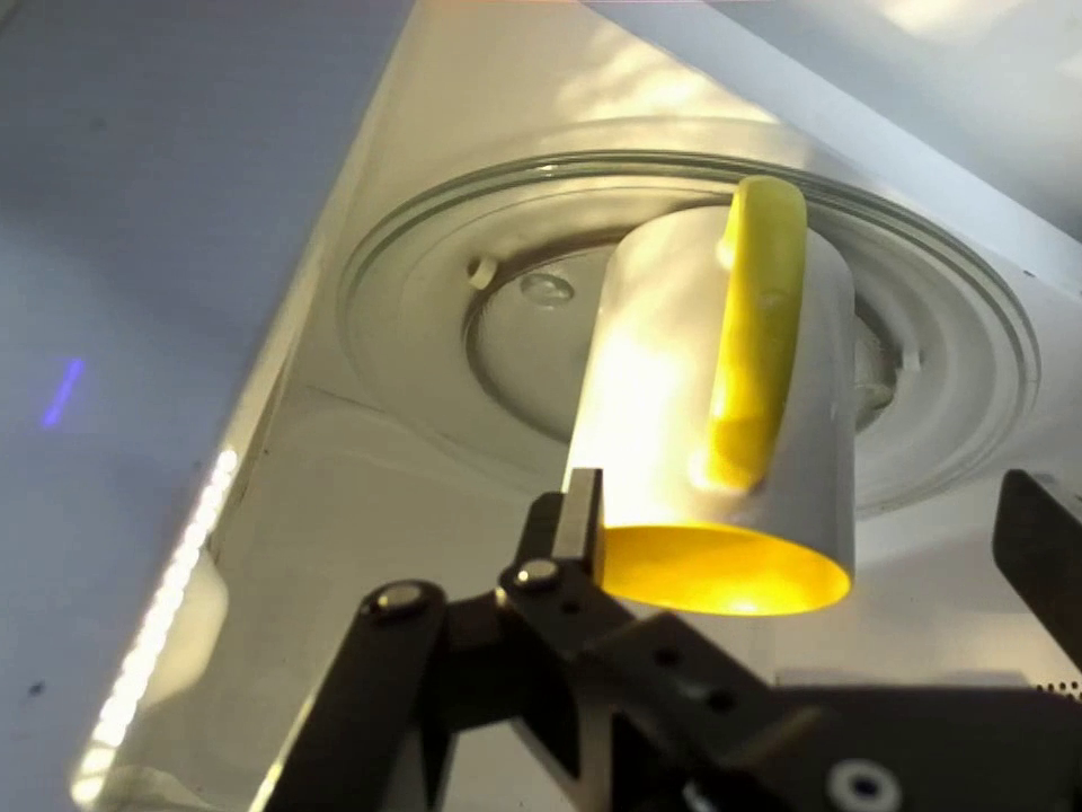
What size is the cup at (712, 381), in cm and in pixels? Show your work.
Physical span ~ 12.5 cm
Endpoints: (709, 613), (715, 205)
Span in the image = sqrt((715 - 709)**2 + (613 - 205)**2) = 408 px
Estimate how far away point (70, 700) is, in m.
0.090
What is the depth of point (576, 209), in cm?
23.7
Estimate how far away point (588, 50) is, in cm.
19.4
